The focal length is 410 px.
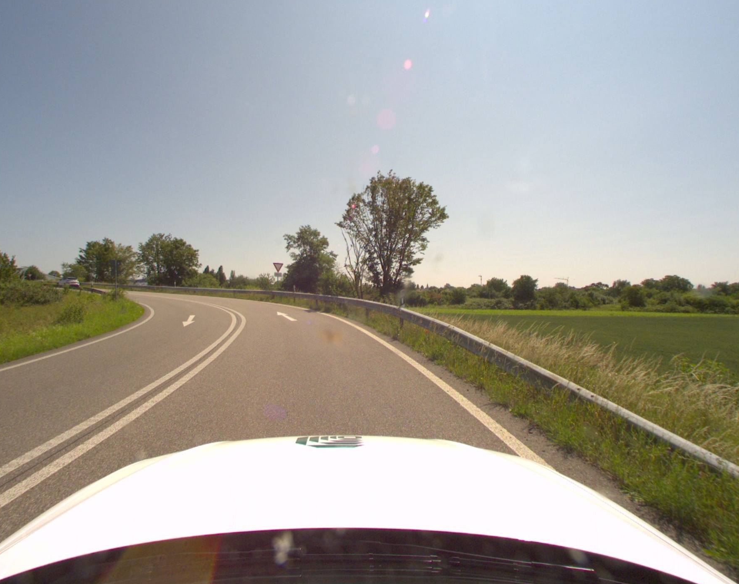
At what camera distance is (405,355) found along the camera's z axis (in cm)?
831

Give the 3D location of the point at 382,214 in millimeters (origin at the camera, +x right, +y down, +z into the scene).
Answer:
(731, -4926, 26127)

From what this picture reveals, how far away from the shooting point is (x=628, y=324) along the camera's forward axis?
1902 inches

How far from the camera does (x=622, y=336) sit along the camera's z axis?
34906mm

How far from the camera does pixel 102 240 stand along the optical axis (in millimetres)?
63373

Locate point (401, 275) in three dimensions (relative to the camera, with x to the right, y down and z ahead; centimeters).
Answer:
(180, -101, 2465)

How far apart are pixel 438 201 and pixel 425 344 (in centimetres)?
1691

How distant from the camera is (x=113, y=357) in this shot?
8.26 meters

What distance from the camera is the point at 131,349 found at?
923 cm

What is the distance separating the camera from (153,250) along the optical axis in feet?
186

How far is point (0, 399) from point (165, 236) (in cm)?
5917

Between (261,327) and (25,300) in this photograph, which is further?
(25,300)

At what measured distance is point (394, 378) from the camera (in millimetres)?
6423

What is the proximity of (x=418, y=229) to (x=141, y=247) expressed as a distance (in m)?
47.1

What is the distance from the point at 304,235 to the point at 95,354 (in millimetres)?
25313

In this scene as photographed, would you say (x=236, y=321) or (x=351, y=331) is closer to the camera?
(x=351, y=331)

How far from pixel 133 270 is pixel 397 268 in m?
55.8

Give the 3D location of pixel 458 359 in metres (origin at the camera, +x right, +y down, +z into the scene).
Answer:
(1.46, 1.13, 7.13)

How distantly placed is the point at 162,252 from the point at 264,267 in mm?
31590

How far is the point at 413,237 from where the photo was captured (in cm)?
2497

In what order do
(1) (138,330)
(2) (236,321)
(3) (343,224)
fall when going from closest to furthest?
(1) (138,330), (2) (236,321), (3) (343,224)

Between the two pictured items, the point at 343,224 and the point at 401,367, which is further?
the point at 343,224

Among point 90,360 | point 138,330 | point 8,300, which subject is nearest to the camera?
point 90,360
